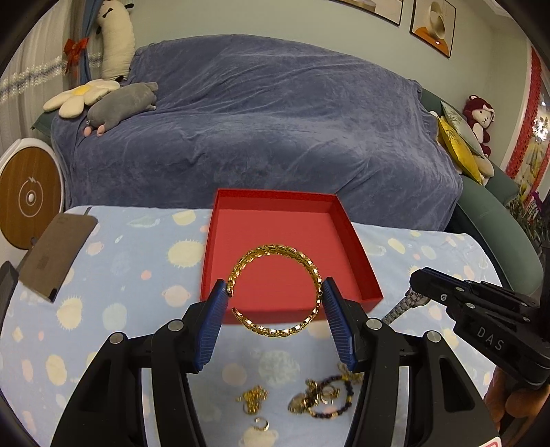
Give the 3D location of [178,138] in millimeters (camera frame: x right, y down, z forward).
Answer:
(-380, -361, 710)

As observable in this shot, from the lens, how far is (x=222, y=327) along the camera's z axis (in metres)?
0.252

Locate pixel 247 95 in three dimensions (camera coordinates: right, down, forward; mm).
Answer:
(-148, -705, 936)

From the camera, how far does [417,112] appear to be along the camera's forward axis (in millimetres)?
1076

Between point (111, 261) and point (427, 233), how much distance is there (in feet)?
2.355

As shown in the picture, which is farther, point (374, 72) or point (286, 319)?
point (374, 72)

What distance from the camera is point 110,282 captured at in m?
0.258

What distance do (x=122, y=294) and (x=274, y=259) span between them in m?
0.255

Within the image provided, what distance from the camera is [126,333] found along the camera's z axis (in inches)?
8.33

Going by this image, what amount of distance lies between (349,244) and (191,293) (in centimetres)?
27.4

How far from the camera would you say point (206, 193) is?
0.815m

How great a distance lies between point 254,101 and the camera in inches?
37.15

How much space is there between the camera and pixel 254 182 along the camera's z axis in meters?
0.804

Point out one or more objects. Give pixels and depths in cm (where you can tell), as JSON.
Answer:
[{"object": "light blue spotted cloth", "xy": [137, 275], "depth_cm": 28.0}, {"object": "brown card", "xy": [57, 250]}, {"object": "blue blanket", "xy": [258, 120], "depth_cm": 84.8}, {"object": "empty red box", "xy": [271, 226], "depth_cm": 40.2}, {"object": "gold chain-link bangle", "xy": [275, 250]}, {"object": "dark bead bracelet", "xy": [329, 395]}]

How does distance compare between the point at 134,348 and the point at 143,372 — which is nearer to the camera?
the point at 134,348

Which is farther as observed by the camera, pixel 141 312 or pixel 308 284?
pixel 308 284

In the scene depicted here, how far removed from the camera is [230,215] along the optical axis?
410 mm

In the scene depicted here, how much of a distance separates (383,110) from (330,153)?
68.8cm
